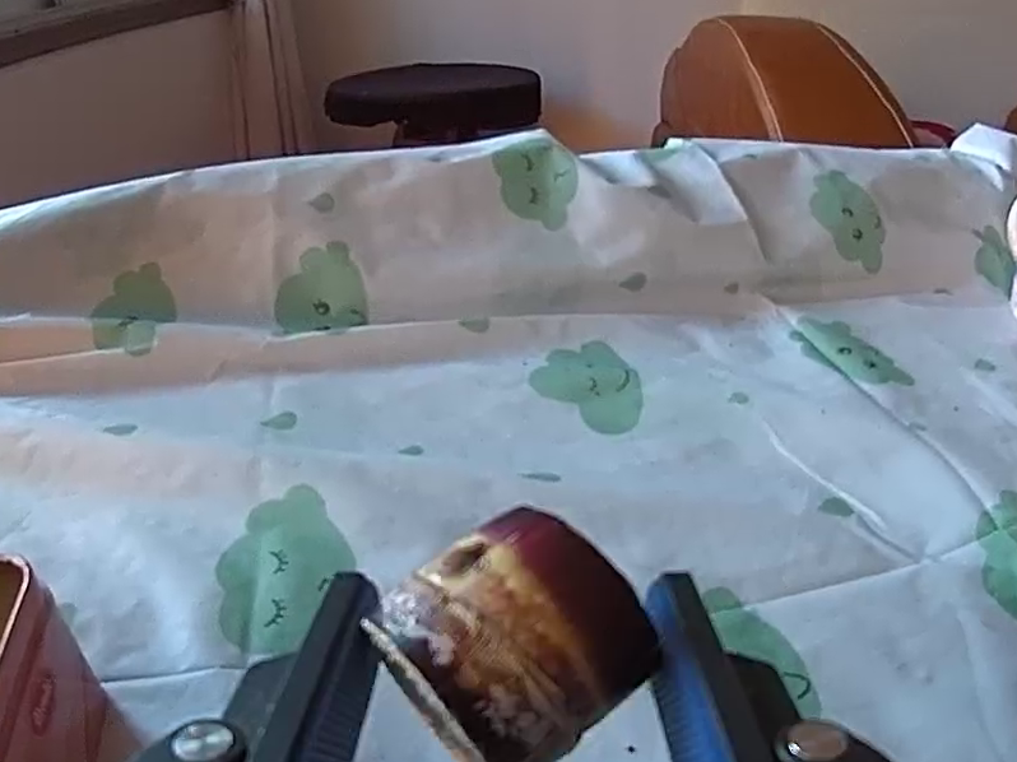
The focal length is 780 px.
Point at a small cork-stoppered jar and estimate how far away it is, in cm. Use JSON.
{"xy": [515, 639], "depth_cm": 9.3}
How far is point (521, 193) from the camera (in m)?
0.39
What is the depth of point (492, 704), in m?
0.09
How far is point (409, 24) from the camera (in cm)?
225.8
